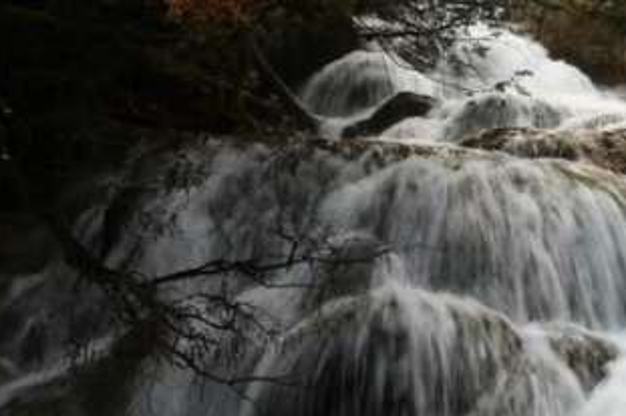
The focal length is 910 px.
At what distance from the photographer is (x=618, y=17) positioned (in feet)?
43.2

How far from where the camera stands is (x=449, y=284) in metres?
6.72

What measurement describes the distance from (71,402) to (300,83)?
6627mm

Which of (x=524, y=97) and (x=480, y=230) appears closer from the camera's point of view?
(x=480, y=230)

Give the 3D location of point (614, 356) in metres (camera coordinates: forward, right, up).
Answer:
(5.99, 2.05, -1.02)

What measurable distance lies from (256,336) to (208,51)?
315 centimetres

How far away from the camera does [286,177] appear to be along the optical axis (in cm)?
762

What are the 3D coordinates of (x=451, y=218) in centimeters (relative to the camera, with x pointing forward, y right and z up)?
(702, 108, -8)

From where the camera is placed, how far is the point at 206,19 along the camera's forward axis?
6885 millimetres

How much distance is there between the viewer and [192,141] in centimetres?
813

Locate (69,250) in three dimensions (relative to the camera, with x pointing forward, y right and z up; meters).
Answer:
(5.89, -1.44, -0.25)

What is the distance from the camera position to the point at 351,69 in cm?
1187

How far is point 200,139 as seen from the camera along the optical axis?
8.15 meters

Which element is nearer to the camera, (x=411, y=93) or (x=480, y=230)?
(x=480, y=230)

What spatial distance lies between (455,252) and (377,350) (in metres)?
1.52

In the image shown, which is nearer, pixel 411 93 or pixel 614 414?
pixel 614 414

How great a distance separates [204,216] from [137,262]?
0.62 metres

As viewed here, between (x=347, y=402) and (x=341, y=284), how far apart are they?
1.08 meters

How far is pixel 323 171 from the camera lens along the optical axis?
25.1 ft

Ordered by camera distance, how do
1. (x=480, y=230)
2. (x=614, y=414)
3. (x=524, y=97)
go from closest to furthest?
1. (x=614, y=414)
2. (x=480, y=230)
3. (x=524, y=97)

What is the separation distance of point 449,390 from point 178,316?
165cm

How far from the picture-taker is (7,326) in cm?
735

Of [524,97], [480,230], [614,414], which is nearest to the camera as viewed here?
[614,414]
